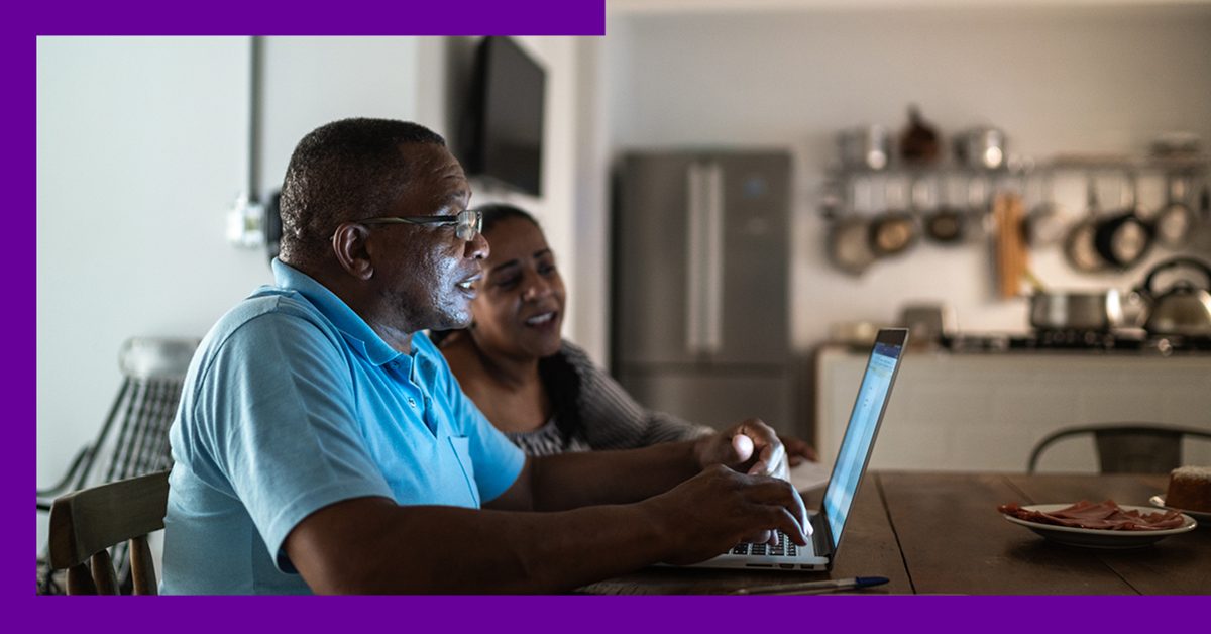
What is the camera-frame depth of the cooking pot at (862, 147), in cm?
506.2
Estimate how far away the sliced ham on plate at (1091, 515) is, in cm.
135.4
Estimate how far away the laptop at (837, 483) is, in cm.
126.1
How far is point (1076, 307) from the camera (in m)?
4.277
